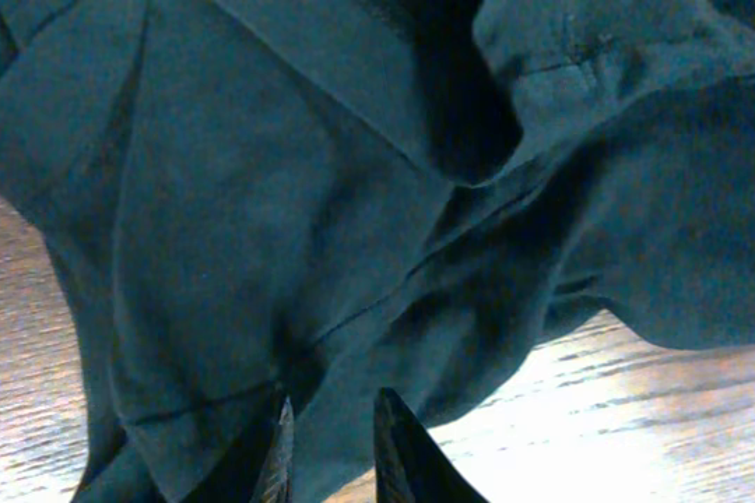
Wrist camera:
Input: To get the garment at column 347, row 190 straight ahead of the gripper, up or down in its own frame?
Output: Up.
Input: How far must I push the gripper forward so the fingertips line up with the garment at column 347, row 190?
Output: 0.05 meters.
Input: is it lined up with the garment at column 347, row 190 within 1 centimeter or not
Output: No.
